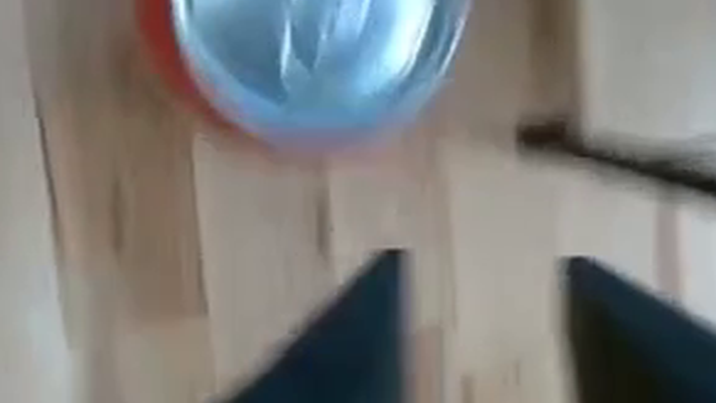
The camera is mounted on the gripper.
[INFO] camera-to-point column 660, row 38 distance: 0.25 m
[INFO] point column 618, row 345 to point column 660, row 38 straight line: 0.20 m
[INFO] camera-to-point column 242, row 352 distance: 0.27 m
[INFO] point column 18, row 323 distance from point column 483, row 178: 0.16 m
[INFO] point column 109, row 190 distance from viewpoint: 0.25 m
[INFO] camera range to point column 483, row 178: 0.29 m
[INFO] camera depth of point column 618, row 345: 0.08 m
